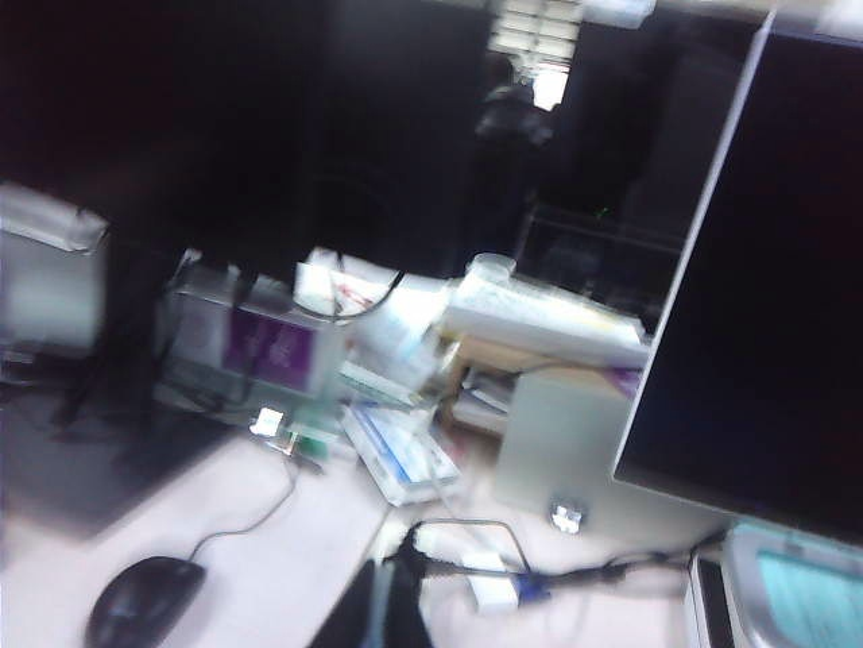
Q1. How far does the monitor at <745, 424> sit to either side of the jaws?
A1. 216 mm to the right

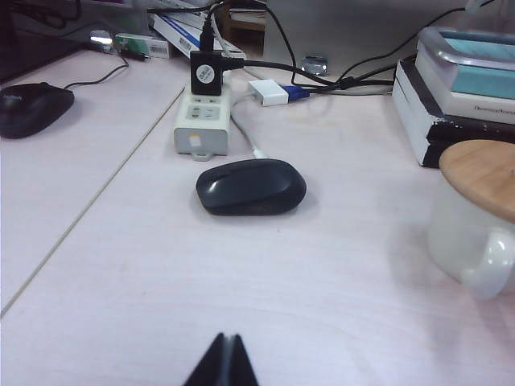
Q2. How far does the power strip sit to either side of the jaws?
A2. 58 mm to the left

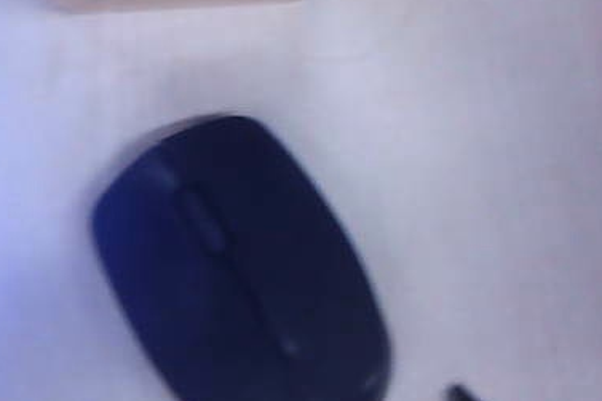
Q3. How far does the black mouse sit to either side of the jaws?
A3. 11 mm to the right

